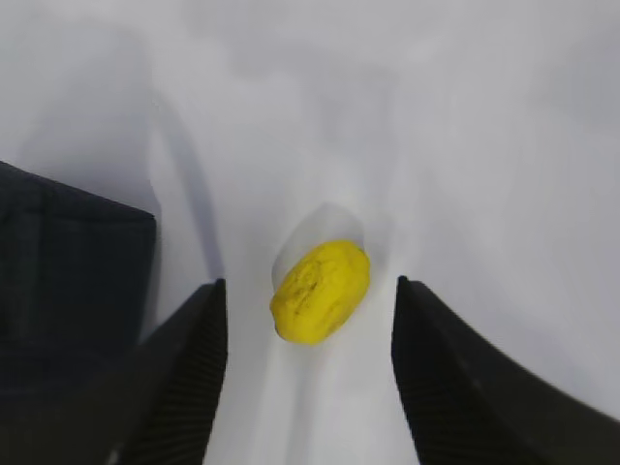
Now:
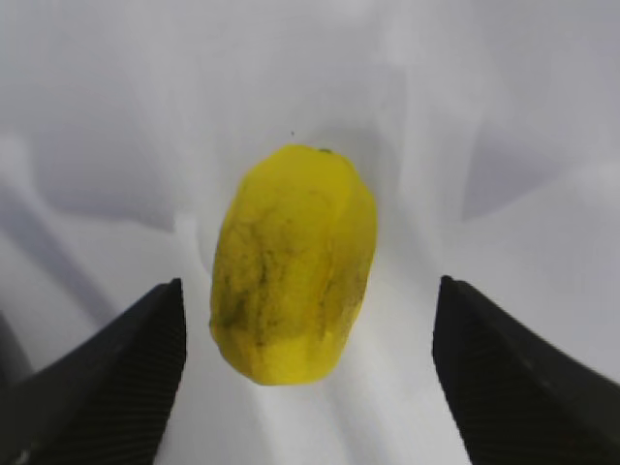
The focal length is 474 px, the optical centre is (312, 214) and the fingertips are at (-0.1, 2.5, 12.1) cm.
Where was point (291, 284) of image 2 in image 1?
[324, 294]
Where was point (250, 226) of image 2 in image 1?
[319, 262]
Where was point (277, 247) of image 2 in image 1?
[325, 277]
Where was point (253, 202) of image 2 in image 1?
[324, 255]
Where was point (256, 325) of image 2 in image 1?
[299, 304]
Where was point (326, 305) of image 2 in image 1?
[333, 311]
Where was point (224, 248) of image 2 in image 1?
[301, 267]
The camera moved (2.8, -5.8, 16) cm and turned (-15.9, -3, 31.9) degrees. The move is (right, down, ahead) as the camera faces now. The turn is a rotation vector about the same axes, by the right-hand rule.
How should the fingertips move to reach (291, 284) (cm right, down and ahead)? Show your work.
In image 1: (324, 294)
Lens distortion: small
With the camera's turn undone = (324, 294) rotated by (15.9, 3, -31.9) degrees = (352, 143)
Parallax in y = 143 - 284 = -141 px
Pixels from centre = 143 - 214 = -71 px
Depth = (focal length · move down - pixels from centre · move ahead) / parallax = (474 · (-5.8) - (-71) · 16) / (-141) = (-2749.2 - (-1136)) / (-141) = -1613.2 / (-141) = 11.4 cm
Right of the camera = (x - centre x) · depth / focal length = (291 - 312) · 11.4 / 474 = -0.5 cm
Down from the camera = (y - centre y) · depth / focal length = (284 - 214) · 11.4 / 474 = 1.7 cm
Offset = (right, down, depth) - fingertips = (-0.5, 1.7, 11.4) - (-0.1, 2.5, 12.1) = (-0.4, -0.8, -0.7) cm
If I closed now, would that point be between the fingertips? maybe
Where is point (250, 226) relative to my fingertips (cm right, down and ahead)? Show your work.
In image 1: (319, 262)
Lens distortion: small
With the camera's turn undone = (319, 262) rotated by (15.9, 3, -31.9) degrees = (331, 118)
Parallax in y = 118 - 226 = -108 px
Pixels from centre = 118 - 214 = -96 px
Depth = (focal length · move down - pixels from centre · move ahead) / parallax = (474 · (-5.8) - (-96) · 16) / (-108) = (-2749.2 - (-1536)) / (-108) = -1213.2 / (-108) = 11.2 cm
Right of the camera = (x - centre x) · depth / focal length = (250 - 312) · 11.2 / 474 = -1.5 cm
Down from the camera = (y - centre y) · depth / focal length = (226 - 214) · 11.2 / 474 = 0.3 cm
Offset = (right, down, depth) - fingertips = (-1.5, 0.3, 11.2) - (-0.1, 2.5, 12.1) = (-1.4, -2.2, -0.9) cm
If I closed now, would that point be between the fingertips? no
